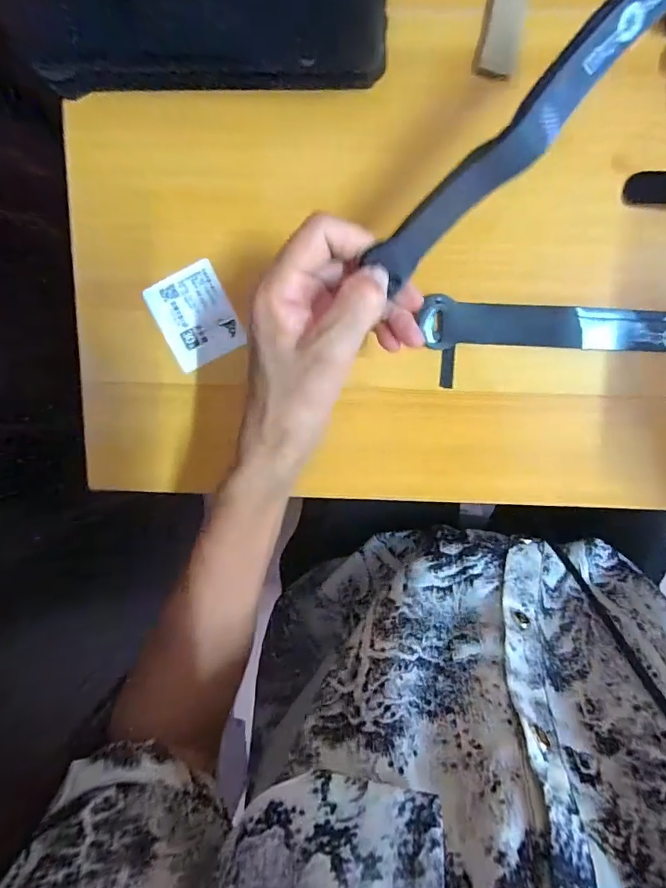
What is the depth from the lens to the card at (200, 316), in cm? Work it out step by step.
Edges: (172, 273), (217, 359)
Actual span across the view ≈ 6.4 cm
Span in the image = √((217 − 172)² + (359 − 273)²) = 97 px
Focal length ≈ 470 px
Distance = focal length × actual span / span in the image = 470 × 6.4 / 97 = 31.0 cm
